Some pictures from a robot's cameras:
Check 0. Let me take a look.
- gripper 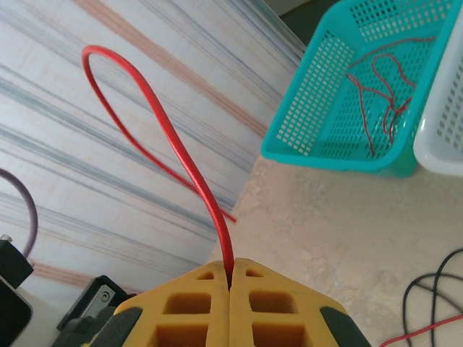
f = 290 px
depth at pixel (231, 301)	7 cm.
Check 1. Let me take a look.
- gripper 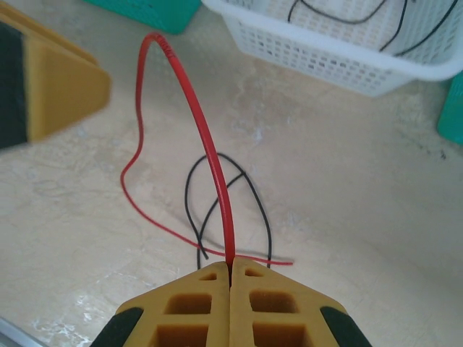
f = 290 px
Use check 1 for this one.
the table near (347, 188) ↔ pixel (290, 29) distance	18 cm.
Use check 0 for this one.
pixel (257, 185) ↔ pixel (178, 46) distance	37 cm.
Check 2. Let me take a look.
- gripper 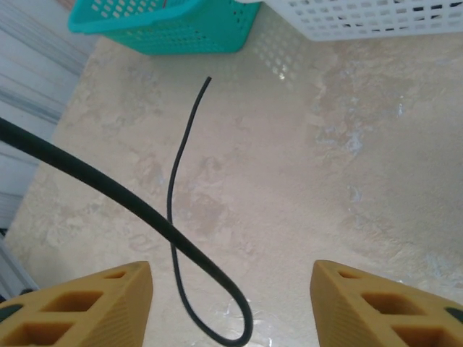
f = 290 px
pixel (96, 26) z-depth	33 cm.
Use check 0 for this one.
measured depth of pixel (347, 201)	46 cm.
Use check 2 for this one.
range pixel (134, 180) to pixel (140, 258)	10 cm.
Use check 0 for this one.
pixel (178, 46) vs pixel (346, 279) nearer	Pixel (346, 279).
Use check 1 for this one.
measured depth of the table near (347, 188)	32 cm.
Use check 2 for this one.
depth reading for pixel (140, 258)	33 cm.
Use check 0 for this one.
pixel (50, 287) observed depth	60 cm.
